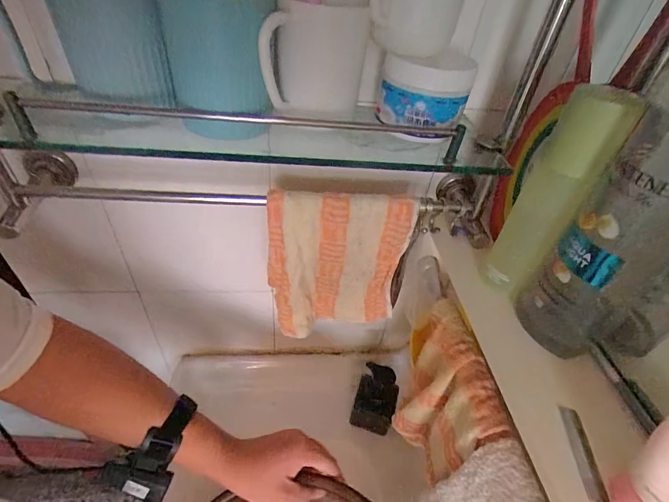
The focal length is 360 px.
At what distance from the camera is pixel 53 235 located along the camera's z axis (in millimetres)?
450

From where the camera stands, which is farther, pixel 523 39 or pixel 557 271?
pixel 523 39

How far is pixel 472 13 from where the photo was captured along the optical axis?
0.312 m

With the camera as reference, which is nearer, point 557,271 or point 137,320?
point 557,271

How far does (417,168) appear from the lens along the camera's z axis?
292 mm

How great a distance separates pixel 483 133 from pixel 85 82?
0.379 meters

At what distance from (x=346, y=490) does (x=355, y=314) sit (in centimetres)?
20.0

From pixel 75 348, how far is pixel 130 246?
17.0 centimetres

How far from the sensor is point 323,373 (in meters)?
0.649

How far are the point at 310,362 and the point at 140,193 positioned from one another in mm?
433

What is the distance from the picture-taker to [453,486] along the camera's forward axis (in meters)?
0.333

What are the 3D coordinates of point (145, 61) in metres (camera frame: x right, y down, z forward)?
(-0.150, -0.151, 0.283)

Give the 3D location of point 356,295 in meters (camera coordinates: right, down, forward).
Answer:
(0.029, 0.056, 0.452)

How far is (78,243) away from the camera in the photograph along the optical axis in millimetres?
463

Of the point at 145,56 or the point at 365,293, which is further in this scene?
the point at 365,293

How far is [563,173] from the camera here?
252 mm

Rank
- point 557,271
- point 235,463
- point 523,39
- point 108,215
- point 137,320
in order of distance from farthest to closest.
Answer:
point 137,320, point 108,215, point 235,463, point 523,39, point 557,271

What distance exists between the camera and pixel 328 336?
64.2cm

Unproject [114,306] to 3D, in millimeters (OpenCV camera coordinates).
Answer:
(-334, 84, 538)

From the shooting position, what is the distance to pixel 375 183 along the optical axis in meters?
0.442

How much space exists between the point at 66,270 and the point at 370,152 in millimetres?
449

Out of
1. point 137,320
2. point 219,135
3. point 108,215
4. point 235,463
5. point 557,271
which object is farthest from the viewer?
point 137,320

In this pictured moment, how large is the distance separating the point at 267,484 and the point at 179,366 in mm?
318
